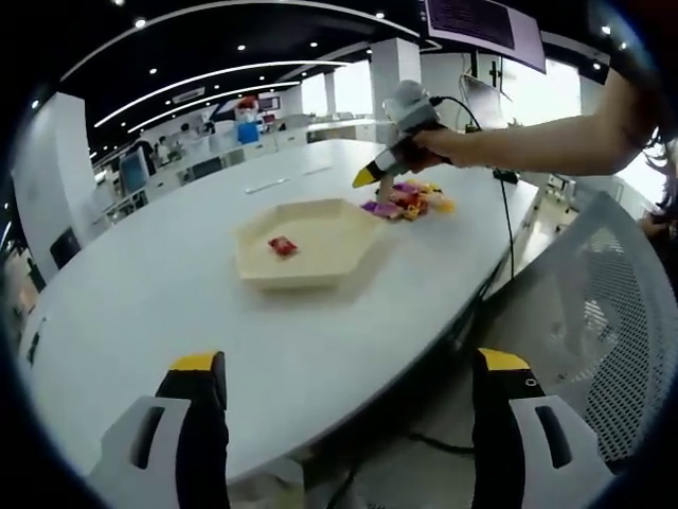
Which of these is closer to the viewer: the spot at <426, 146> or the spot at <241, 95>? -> spot at <426, 146>
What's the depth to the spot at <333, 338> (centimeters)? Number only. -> 19.9
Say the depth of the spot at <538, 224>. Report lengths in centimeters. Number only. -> 173.3
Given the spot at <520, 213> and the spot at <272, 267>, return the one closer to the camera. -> spot at <272, 267>
